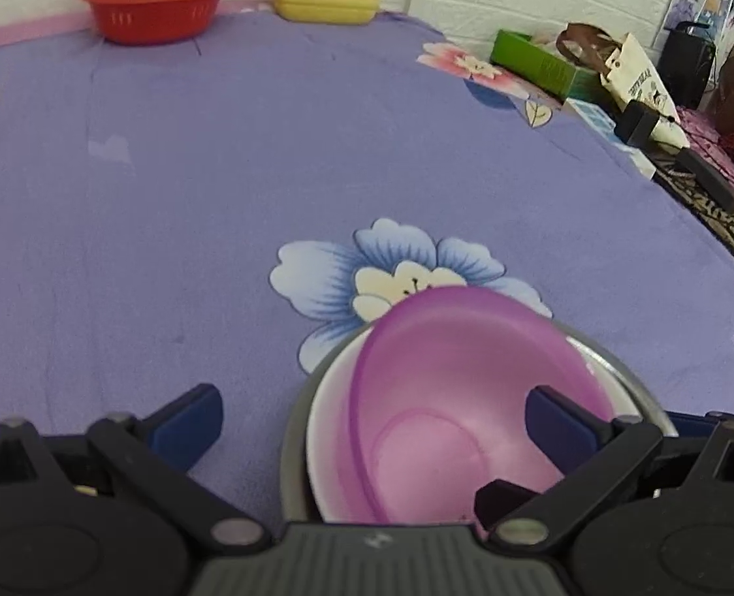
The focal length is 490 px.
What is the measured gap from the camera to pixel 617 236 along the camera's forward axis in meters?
0.328

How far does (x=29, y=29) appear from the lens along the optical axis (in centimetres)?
43.5

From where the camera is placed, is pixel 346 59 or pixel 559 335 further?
pixel 346 59

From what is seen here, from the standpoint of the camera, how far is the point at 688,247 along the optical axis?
1.124ft

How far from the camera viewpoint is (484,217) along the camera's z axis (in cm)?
30.8

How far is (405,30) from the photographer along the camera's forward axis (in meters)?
0.612

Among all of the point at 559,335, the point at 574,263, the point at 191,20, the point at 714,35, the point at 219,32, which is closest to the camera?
the point at 559,335

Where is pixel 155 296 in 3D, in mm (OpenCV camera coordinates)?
(-99, 0, 213)

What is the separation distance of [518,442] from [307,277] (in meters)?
0.129

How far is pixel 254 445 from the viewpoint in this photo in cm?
17.5

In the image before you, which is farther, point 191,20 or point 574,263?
point 191,20

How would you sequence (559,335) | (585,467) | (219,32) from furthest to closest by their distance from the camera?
1. (219,32)
2. (559,335)
3. (585,467)

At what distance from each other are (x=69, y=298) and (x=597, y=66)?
0.882 metres

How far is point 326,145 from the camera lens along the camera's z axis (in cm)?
33.4

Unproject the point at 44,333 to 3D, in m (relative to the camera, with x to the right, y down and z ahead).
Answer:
(-0.145, 0.018, 0.184)

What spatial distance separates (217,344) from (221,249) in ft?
0.201

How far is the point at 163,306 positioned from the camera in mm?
211

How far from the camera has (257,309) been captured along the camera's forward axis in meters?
0.221

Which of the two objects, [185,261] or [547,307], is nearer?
[185,261]

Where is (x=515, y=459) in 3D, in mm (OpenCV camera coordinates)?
(55, 61, 170)

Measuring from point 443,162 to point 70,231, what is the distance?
0.850 ft

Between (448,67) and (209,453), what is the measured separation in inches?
19.65

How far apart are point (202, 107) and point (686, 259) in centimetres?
40.5
